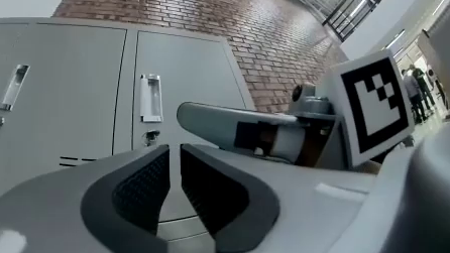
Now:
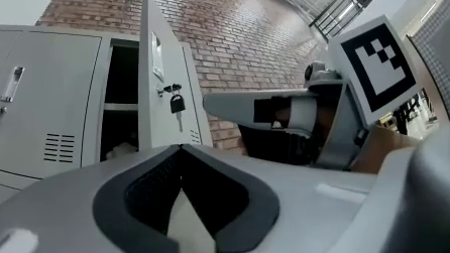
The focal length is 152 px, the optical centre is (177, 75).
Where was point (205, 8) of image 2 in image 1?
[222, 7]
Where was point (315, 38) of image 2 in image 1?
[329, 37]
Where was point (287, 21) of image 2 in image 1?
[301, 20]
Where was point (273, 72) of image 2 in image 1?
[296, 72]
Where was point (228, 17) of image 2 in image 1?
[245, 16]
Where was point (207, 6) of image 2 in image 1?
[223, 5]
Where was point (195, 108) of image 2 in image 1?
hidden
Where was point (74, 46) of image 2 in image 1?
[92, 40]
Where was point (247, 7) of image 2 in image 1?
[262, 6]
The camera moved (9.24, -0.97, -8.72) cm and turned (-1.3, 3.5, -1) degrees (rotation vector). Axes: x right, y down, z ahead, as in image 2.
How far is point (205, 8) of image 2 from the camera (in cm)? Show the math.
Match in image 1: (222, 7)
Lens distortion: too large to triangulate
Estimated depth ≈ 171.4 cm
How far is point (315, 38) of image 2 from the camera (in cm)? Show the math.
Match in image 1: (329, 37)
Lens distortion: too large to triangulate
Estimated depth ≈ 316.9 cm
